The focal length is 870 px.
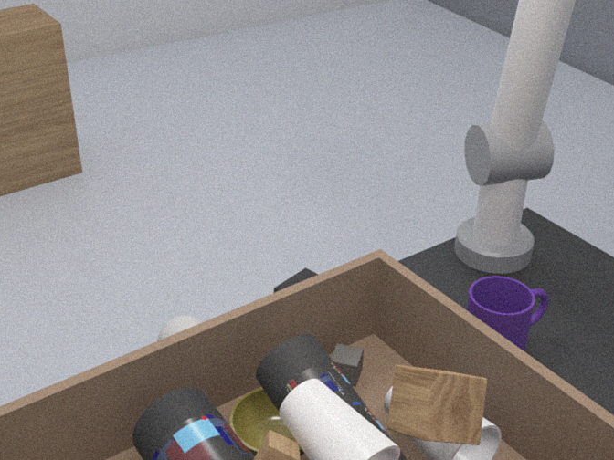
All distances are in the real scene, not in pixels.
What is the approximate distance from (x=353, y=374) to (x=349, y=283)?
0.106m

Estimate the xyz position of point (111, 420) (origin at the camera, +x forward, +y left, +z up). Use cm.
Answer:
(90.0, 20.4, -19.8)

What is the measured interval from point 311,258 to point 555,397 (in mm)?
1687

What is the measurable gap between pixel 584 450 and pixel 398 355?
0.273m

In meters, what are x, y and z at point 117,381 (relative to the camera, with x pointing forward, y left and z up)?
(0.881, 0.193, -0.154)

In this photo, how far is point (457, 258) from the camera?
1253mm

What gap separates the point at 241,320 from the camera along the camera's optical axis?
37.40 inches

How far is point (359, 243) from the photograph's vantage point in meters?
2.607

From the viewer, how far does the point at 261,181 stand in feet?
9.561

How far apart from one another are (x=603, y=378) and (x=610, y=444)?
234mm

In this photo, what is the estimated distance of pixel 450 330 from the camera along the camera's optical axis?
0.971 metres

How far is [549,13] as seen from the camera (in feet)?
3.301

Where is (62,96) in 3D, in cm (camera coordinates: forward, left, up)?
(277.5, 78.4, 42.9)

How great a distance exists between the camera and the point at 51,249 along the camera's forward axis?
2557 mm

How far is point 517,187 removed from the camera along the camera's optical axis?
3.845ft

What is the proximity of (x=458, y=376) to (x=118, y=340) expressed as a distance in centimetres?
153.9

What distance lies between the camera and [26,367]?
212.4 cm

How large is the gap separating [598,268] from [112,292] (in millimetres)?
1490
